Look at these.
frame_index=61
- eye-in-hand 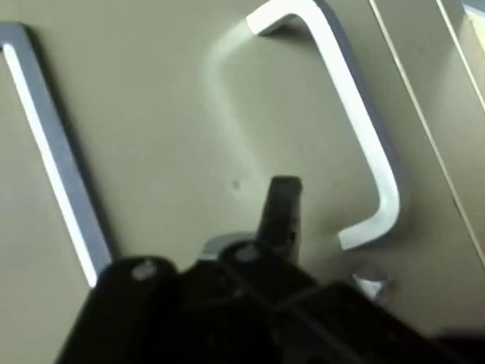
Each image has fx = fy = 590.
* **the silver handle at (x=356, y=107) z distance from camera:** 0.20m
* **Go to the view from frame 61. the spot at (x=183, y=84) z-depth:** 0.19m
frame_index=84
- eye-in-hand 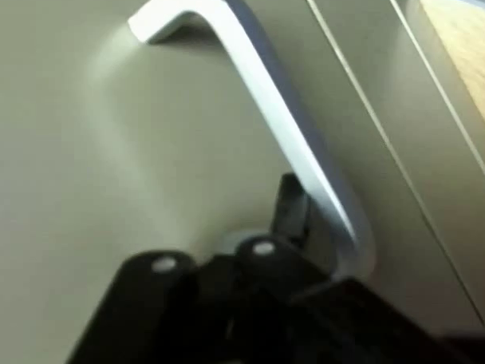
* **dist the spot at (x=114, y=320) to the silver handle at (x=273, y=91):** 0.07m
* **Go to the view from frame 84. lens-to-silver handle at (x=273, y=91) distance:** 0.14m
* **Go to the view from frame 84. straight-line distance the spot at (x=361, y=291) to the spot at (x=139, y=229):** 0.06m
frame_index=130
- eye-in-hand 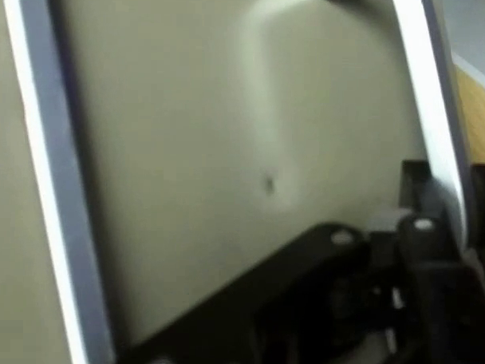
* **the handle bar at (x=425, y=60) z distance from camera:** 0.15m
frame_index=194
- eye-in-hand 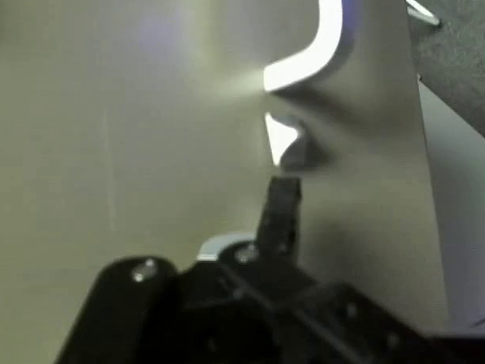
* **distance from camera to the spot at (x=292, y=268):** 0.11m
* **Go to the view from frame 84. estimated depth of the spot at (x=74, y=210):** 0.13m
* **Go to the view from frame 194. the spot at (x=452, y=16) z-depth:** 1.33m
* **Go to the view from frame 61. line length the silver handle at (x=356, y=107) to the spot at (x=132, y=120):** 0.07m
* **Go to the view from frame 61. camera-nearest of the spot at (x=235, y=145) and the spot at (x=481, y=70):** The spot at (x=235, y=145)
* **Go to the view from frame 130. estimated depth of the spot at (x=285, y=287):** 0.11m
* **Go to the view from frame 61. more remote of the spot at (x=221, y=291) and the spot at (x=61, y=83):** The spot at (x=61, y=83)
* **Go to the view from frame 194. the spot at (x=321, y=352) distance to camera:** 0.09m
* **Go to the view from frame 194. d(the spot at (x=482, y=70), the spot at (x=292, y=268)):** 1.32m
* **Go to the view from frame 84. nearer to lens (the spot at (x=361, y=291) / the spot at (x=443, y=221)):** The spot at (x=361, y=291)
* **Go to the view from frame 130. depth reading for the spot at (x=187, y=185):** 0.14m
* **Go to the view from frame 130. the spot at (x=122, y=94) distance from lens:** 0.13m
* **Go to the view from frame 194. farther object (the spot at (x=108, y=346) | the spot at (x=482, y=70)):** The spot at (x=482, y=70)
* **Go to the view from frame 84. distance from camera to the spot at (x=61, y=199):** 0.13m
